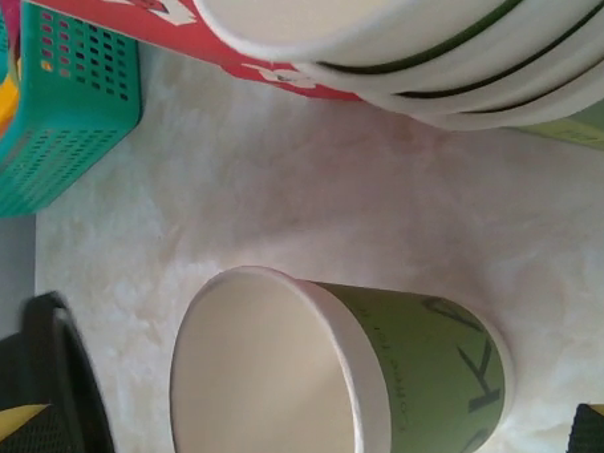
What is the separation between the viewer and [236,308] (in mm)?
176

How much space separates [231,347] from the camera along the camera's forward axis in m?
0.182

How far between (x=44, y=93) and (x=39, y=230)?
0.325 metres

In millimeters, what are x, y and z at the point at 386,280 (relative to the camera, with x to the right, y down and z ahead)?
(41, 26, 253)

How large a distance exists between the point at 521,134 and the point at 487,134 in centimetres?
1.5

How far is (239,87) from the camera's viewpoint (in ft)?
1.176

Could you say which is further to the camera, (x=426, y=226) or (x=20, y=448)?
(x=426, y=226)

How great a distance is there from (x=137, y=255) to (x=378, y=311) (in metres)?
0.341

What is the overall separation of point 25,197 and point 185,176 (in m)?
0.263

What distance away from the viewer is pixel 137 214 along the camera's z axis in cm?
45.7

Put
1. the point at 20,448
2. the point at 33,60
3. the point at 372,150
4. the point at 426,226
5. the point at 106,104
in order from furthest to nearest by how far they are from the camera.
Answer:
1. the point at 106,104
2. the point at 33,60
3. the point at 372,150
4. the point at 426,226
5. the point at 20,448

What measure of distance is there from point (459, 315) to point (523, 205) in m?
0.054

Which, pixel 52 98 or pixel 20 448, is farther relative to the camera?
pixel 52 98

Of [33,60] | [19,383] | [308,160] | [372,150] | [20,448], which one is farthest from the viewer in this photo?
[33,60]

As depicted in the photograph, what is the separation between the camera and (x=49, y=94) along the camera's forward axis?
38.3cm

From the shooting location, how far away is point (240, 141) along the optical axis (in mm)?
353

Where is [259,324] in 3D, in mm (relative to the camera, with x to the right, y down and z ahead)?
(-15, 34, 182)

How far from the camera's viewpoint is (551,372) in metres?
0.193

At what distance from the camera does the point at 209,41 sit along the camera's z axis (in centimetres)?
21.0

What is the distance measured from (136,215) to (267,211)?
0.182 metres

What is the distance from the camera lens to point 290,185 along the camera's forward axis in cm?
31.2

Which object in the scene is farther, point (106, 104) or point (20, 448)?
point (106, 104)

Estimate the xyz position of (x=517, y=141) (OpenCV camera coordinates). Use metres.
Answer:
(0.088, -0.035, 0.210)
